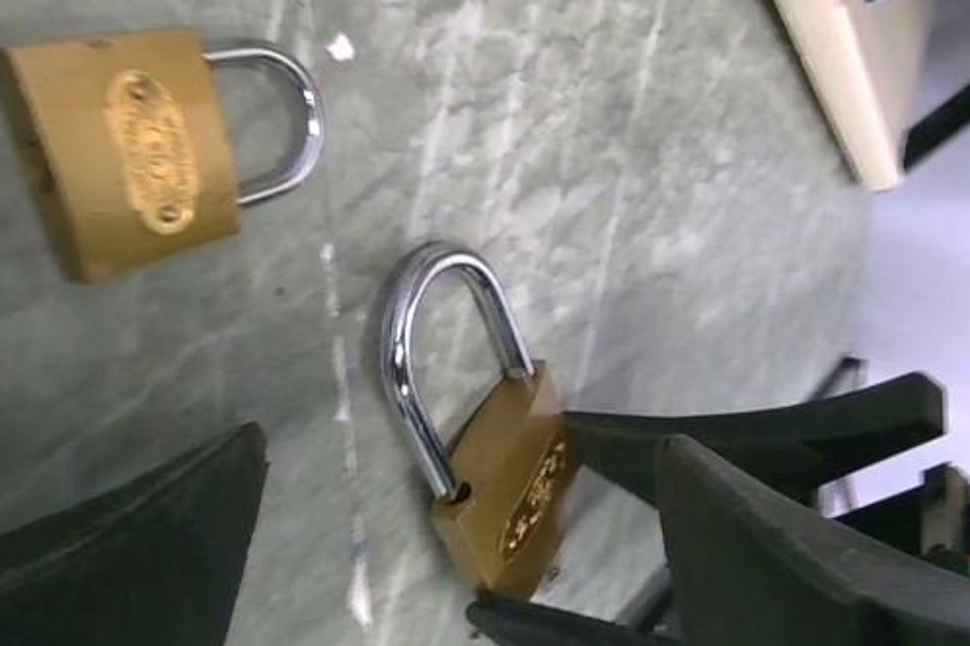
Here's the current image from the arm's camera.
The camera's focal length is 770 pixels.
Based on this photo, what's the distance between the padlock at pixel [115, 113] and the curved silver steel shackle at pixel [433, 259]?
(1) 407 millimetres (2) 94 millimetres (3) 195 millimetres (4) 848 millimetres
2
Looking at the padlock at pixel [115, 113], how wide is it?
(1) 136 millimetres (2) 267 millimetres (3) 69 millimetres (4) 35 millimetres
4
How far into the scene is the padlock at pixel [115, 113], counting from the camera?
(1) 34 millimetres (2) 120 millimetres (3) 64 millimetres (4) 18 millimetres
2
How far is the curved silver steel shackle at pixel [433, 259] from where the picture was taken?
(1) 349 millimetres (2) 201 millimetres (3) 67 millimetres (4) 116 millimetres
2
